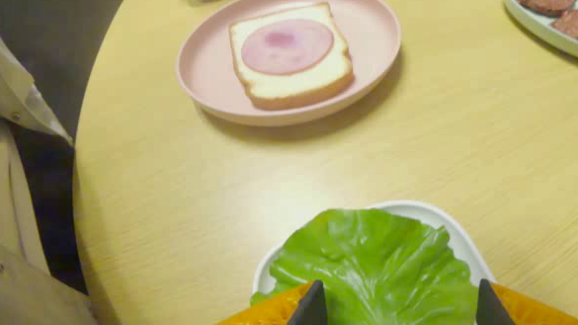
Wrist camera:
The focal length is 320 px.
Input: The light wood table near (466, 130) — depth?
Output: Roughly 9.2 inches
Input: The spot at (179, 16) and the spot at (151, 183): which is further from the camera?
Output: The spot at (179, 16)
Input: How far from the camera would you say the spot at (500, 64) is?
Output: Roughly 10.4 inches
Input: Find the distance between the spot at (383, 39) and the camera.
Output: Roughly 10.8 inches
